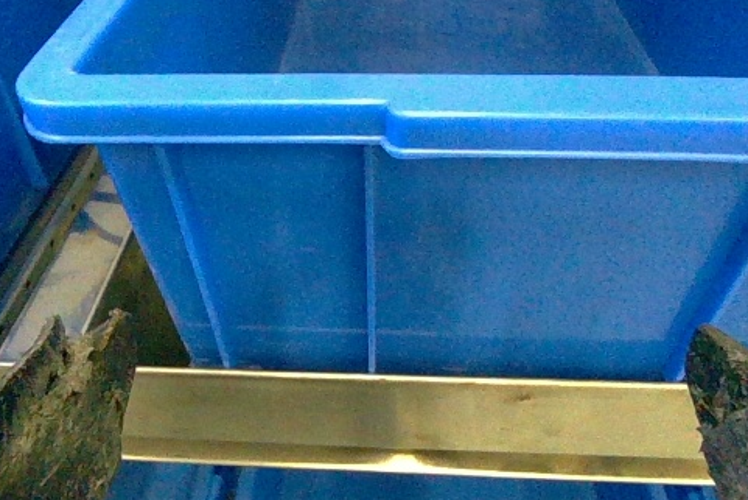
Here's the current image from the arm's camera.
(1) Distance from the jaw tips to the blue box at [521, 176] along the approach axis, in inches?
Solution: 3.7 inches along the approach axis.
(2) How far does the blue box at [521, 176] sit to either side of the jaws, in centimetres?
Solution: Should be 4.2 centimetres to the right.
